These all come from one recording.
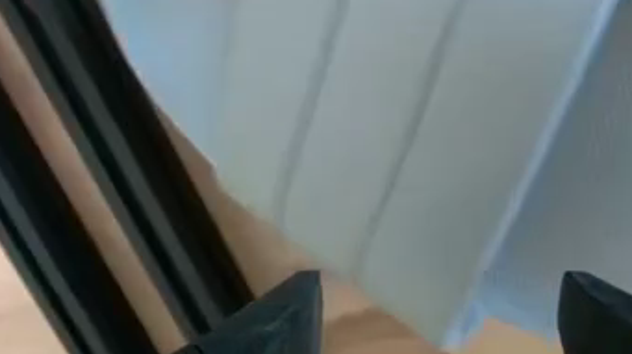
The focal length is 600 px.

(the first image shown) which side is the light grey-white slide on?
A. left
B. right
B
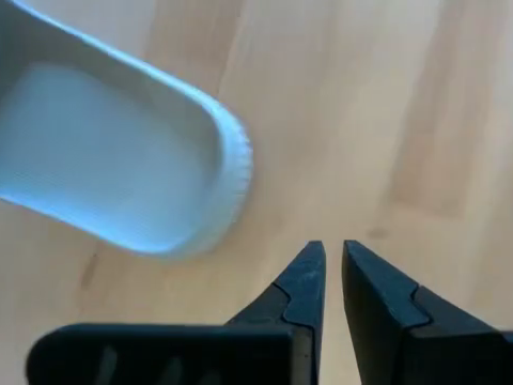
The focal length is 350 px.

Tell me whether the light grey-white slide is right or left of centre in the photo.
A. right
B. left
B
